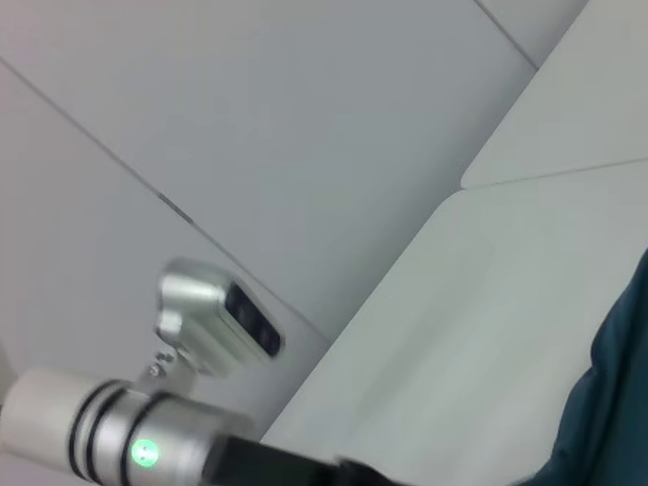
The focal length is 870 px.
How far is the pale wall located at x=251, y=102 from where the picture was taken?
~0.912 m

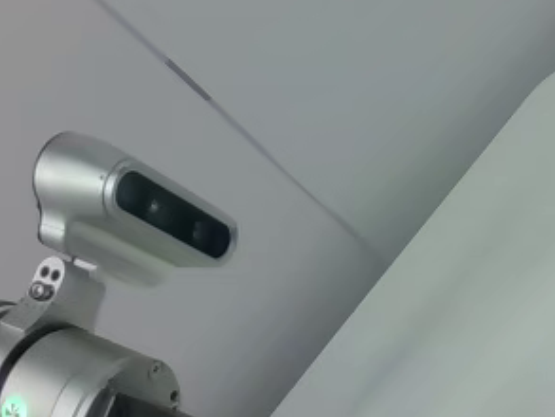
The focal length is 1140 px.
How far is the spot at x=544, y=65 from where the picture was taken?
~0.949 m

